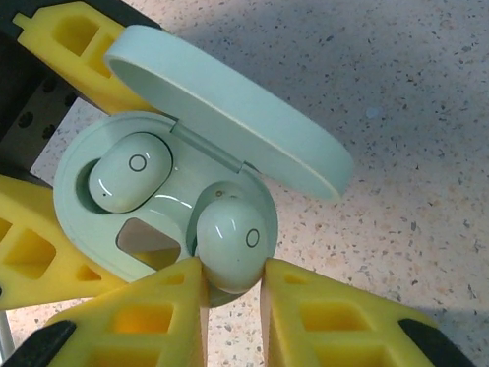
The pale earbud at (232, 246) is roughly 1.6 centimetres across.
From where the picture was taken, the pale earbud at (232, 246) is about 8.1 centimetres away.
